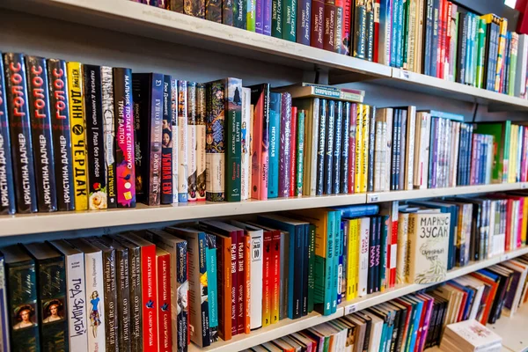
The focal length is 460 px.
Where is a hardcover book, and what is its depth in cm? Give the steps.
Position in the image: (19, 133)
Opposite edges: (12, 54), (28, 212)
Apparent size = sqrt((28 - 12)**2 + (212 - 54)**2) = 159 px
Actual size ~ 20.9 cm
Distance = focal length * actual size / apparent size = 460 * 20.9 / 159 = 60.5 cm
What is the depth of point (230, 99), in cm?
77.8
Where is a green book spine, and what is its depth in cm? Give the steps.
Position in the image: (233, 138)
Opposite edges: (232, 201), (233, 78)
Apparent size = sqrt((233 - 232)**2 + (201 - 78)**2) = 123 px
Actual size ~ 21.0 cm
Distance = focal length * actual size / apparent size = 460 * 21.0 / 123 = 78.5 cm
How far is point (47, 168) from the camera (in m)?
0.626
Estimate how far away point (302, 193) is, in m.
0.915
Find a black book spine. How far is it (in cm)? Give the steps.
Position in the image: (41, 132)
Opposite edges: (34, 56), (47, 211)
Apparent size = sqrt((47 - 34)**2 + (211 - 56)**2) = 156 px
Actual size ~ 20.9 cm
Distance = focal length * actual size / apparent size = 460 * 20.9 / 156 = 61.6 cm
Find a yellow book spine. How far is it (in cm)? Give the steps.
Position in the image: (77, 135)
Opposite edges: (74, 62), (81, 209)
Apparent size = sqrt((81 - 74)**2 + (209 - 62)**2) = 147 px
Actual size ~ 20.7 cm
Distance = focal length * actual size / apparent size = 460 * 20.7 / 147 = 64.8 cm
